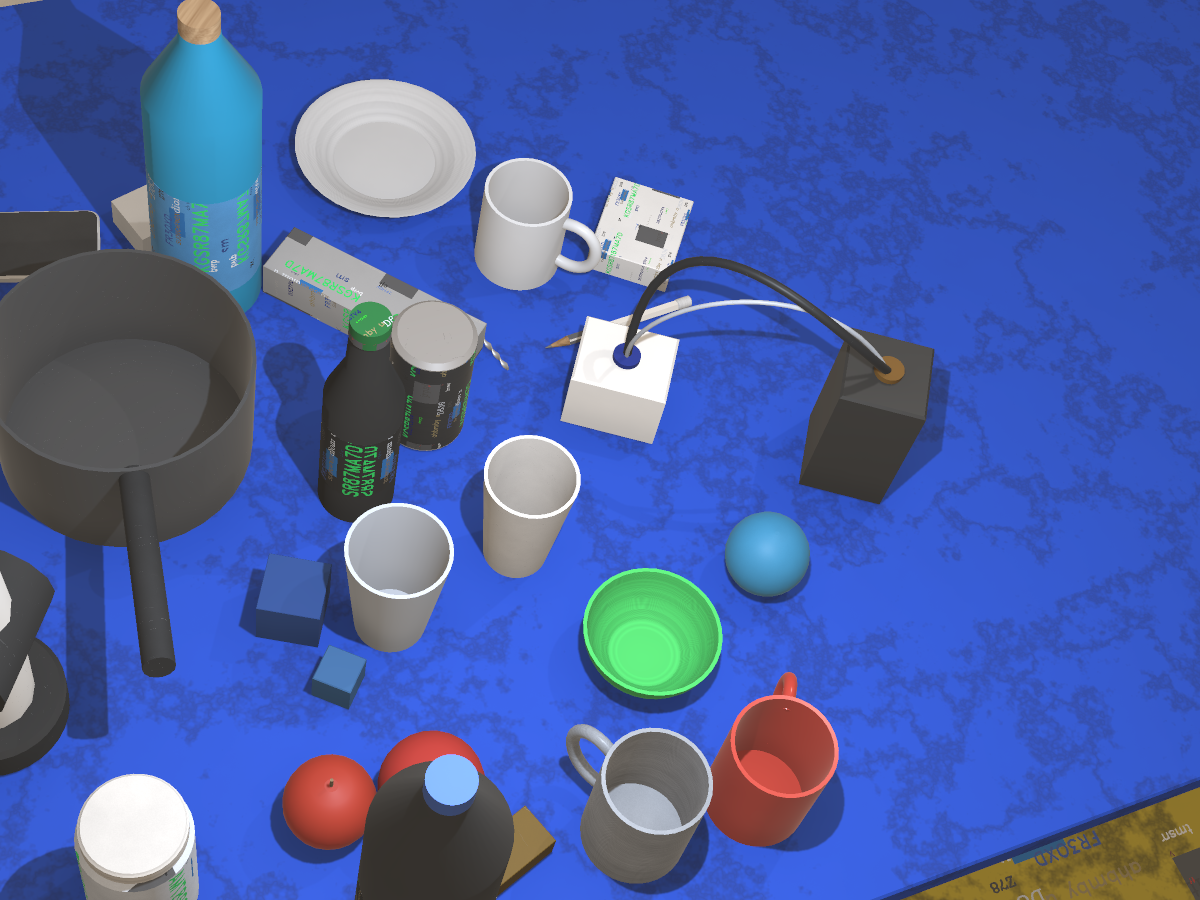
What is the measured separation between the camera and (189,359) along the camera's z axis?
1.515 metres

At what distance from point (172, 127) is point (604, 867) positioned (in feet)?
2.019

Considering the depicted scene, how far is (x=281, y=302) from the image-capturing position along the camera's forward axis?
5.131 feet

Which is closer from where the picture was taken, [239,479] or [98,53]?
[239,479]

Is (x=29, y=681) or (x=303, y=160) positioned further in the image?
(x=303, y=160)

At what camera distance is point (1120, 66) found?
187.6 cm

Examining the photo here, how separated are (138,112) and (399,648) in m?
0.570

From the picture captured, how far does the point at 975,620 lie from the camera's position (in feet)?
4.936

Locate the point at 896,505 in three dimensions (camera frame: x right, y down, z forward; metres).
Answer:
(0.246, 0.046, 1.552)

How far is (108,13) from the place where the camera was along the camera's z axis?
1.704m

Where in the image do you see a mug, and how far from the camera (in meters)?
[645,794], 1.376 meters

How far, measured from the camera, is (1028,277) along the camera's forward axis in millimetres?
1708

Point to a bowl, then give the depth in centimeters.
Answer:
(652, 633), 144.8 centimeters

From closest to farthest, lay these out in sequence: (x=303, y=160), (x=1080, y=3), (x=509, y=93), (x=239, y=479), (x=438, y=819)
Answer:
(x=438, y=819)
(x=239, y=479)
(x=303, y=160)
(x=509, y=93)
(x=1080, y=3)

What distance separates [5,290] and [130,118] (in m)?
0.211

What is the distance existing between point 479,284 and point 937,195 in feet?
1.481

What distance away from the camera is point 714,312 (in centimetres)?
163.0

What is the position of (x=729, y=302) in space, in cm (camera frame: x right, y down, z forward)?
(9.7, -11.0, 139.2)

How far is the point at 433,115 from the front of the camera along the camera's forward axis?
1681 mm
